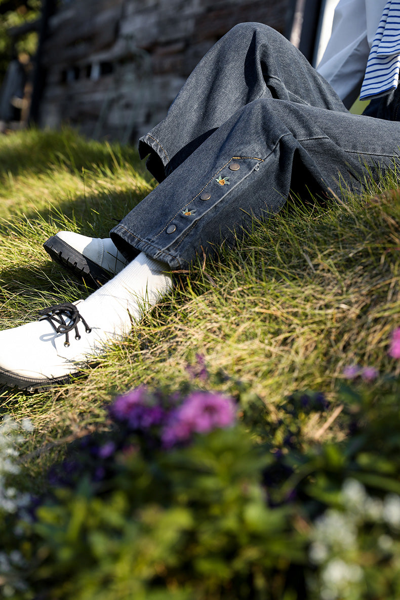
the white sock at (127, 295) width, estimated:
7 centimetres.
length (the violet flower cluster at (173, 414)):
11 centimetres.
farther one between the black shoelace and the violet flower cluster at (173, 414):
The black shoelace.
